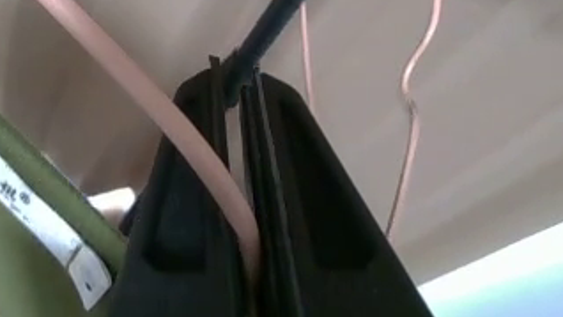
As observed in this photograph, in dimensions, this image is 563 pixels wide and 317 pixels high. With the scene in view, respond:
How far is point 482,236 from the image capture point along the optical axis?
1.158m

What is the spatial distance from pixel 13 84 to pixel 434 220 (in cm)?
80.3

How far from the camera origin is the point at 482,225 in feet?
3.744

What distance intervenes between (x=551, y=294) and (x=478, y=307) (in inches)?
5.47

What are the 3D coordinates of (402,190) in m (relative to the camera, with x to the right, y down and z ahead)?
(0.213, 0.055, 1.070)

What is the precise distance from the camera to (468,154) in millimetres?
977

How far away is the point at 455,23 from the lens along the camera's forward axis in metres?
0.774

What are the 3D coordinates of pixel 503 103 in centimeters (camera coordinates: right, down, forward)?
(32.1, -8.2, 88.7)

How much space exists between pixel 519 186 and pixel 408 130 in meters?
0.219

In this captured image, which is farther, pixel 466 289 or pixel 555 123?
pixel 466 289

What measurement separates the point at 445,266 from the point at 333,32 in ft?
2.233

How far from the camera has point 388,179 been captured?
3.536 ft

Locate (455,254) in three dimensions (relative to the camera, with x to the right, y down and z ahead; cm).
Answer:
(34.4, 18.9, 122.7)

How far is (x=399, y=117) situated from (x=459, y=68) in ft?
0.437

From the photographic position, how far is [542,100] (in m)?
0.865

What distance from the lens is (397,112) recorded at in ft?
3.061

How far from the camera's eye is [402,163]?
1.033 meters

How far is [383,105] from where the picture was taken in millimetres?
927

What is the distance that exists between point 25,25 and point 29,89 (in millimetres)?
156

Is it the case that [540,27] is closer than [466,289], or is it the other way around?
[540,27]
